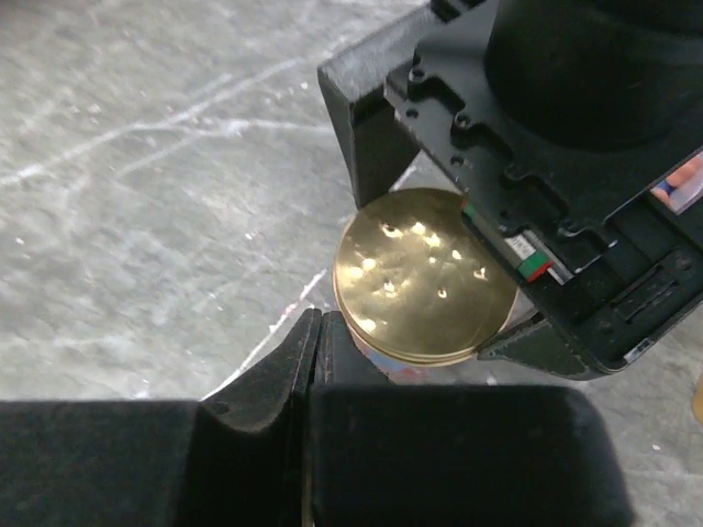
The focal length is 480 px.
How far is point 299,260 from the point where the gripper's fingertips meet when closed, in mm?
143

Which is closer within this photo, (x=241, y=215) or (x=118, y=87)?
(x=241, y=215)

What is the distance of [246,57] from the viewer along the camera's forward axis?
1.144 feet

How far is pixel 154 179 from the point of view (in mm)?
299

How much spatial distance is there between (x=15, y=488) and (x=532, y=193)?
12.6 cm

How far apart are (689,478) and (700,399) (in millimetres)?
45

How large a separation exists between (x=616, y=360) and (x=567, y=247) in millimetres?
32

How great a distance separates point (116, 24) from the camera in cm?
34.7

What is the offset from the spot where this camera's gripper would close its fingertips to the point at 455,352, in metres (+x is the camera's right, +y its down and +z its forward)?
(0.052, 0.019, 0.050)

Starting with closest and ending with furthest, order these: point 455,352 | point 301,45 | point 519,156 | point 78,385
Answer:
point 519,156, point 455,352, point 78,385, point 301,45

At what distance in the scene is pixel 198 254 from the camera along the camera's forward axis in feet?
0.93

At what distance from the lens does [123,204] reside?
29.0 cm

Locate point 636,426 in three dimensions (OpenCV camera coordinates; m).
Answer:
(0.163, 0.093, 0.273)

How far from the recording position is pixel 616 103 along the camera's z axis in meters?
0.11

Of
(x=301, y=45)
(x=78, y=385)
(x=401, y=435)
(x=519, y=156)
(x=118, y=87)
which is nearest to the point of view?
(x=401, y=435)

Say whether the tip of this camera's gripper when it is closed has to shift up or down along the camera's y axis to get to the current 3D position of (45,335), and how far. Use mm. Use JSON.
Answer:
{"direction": "down", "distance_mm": 21}

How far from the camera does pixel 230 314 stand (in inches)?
10.65

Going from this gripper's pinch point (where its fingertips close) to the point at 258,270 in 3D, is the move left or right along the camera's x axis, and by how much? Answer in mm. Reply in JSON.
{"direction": "left", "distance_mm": 47}

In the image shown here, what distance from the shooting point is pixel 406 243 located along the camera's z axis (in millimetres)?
220

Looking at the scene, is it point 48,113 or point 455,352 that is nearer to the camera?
point 455,352

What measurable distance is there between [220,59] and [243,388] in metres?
0.32

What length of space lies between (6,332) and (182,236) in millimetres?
106

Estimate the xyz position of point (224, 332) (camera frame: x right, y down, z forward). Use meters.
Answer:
(-0.071, 0.039, 0.266)

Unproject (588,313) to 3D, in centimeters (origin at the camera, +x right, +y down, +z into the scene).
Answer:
(6.4, 1.4, 13.1)

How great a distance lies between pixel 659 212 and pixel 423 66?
0.08m

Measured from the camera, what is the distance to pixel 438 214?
0.23 metres
